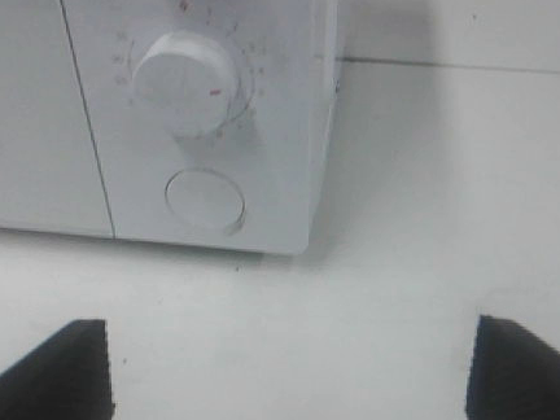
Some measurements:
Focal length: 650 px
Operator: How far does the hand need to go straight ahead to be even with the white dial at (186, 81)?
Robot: about 5.2 inches
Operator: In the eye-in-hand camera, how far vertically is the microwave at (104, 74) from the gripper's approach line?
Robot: 1.0 inches up
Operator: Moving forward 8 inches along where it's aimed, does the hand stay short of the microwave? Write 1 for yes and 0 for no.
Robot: 0
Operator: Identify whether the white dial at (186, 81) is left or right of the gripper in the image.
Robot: left
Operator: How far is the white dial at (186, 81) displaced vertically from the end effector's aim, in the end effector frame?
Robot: 1.1 inches up
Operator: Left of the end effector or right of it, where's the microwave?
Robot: left
